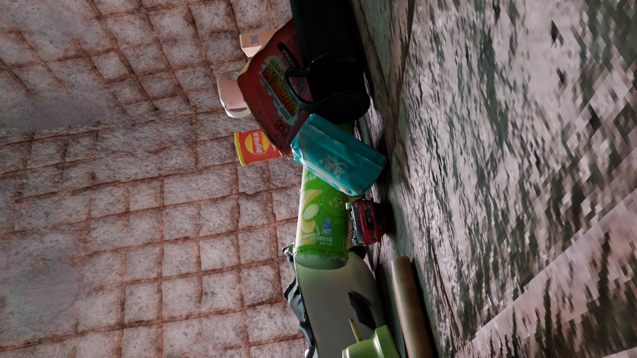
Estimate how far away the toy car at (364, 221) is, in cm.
52.8
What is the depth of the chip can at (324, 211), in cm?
61.8
